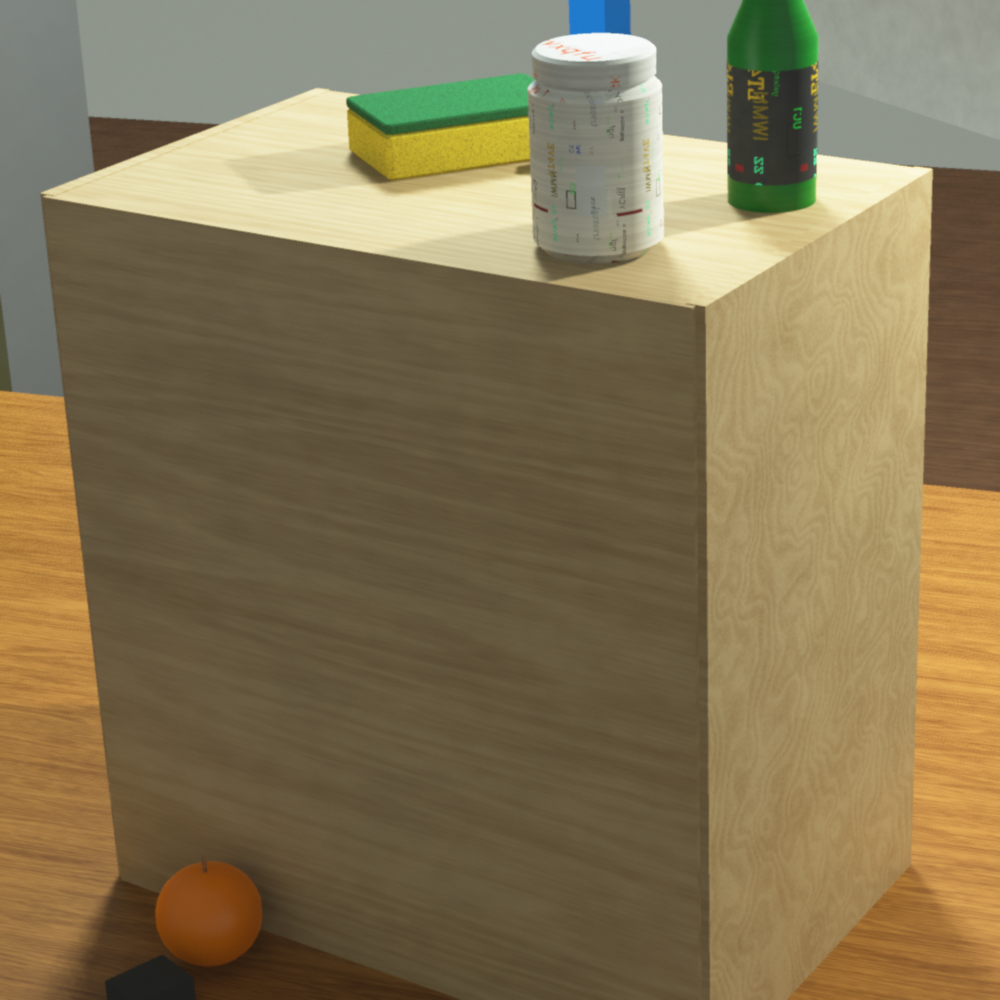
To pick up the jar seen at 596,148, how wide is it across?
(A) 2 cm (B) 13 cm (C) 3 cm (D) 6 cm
D
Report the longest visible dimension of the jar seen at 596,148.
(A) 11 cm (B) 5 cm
A
